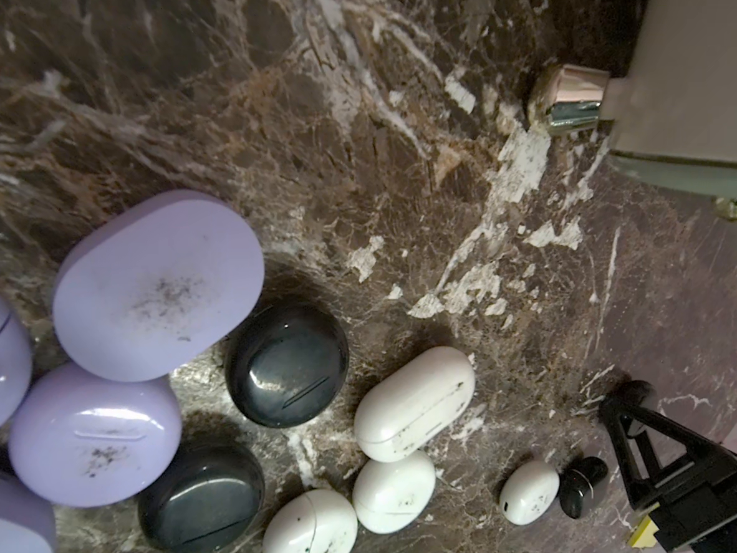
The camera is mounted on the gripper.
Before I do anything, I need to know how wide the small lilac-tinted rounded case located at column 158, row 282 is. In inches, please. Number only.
2
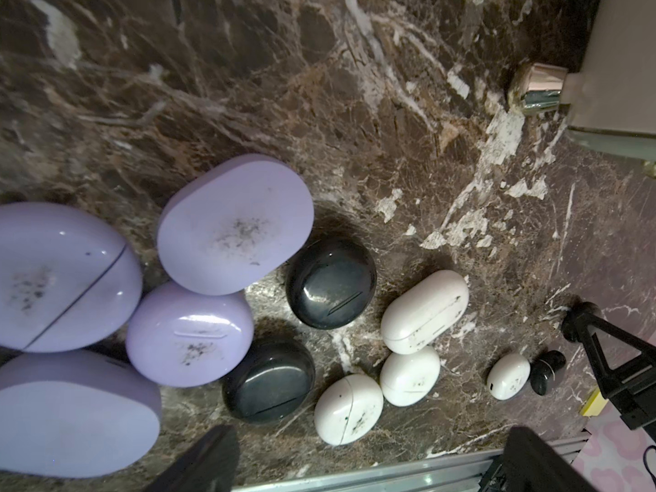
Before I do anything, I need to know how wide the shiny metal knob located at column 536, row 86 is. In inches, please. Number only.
1
